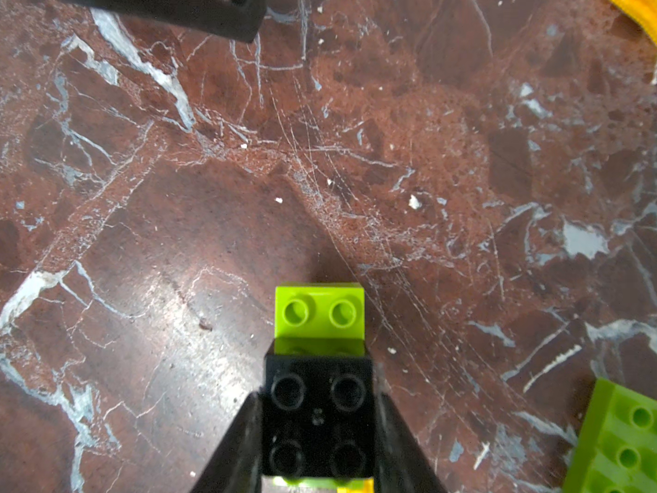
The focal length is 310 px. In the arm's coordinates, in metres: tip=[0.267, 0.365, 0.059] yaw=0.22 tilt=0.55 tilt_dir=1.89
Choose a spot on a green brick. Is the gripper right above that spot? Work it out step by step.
Green brick: pixel (636, 435)
Going straight down, the gripper lands at: (318, 404)
Gap right in the picture ≈ 0.128 m
Gap up in the picture ≈ -0.026 m
Picture right, in the arm's axes = (cos(yaw), sin(yaw)) = (cos(0.22), sin(0.22)) = (0.976, 0.218)
Picture up, in the arm's axes = (-sin(yaw), cos(yaw)) = (-0.218, 0.976)
Move = gap right × picture right + gap up × picture up = 0.128 × (0.976, 0.218) + (-0.026) × (-0.218, 0.976) = (0.131, 0.003) m
Goal = tip + move = (0.267, 0.365) + (0.131, 0.003) = (0.398, 0.368) m
Length of the move = √(0.131² + 0.003²) = 0.131 m
Lined up (within 0.02 m)? 0.131 ≥ 0.02, so no
